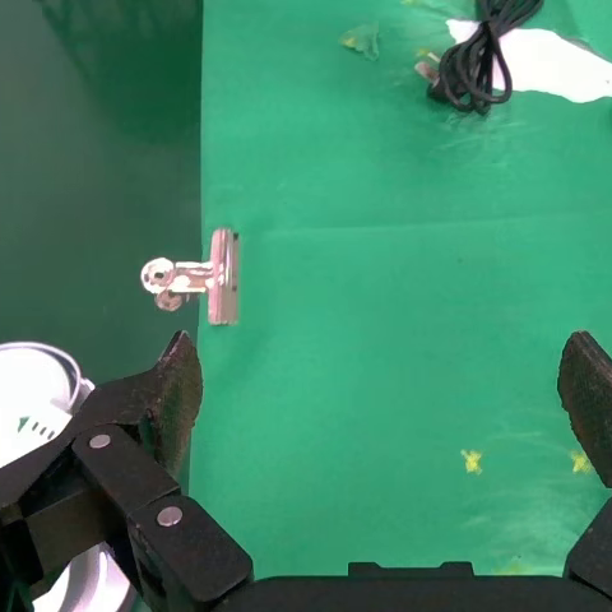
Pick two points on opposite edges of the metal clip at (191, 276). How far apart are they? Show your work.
Actual span ≈ 6.7 cm
Edge pixels: (142, 276), (237, 276)
Apparent span = 237 - 142 = 95 px
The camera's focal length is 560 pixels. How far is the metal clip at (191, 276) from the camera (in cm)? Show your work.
Depth = focal length * actual span / apparent span = 560 * 6.7 / 95 = 39.5 cm
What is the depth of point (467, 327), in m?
0.381
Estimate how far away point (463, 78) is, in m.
0.431
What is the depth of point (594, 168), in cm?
43.4
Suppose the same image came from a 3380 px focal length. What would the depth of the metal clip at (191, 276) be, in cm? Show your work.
Depth = focal length * actual span / apparent span = 3380 * 6.7 / 95 = 238.4 cm
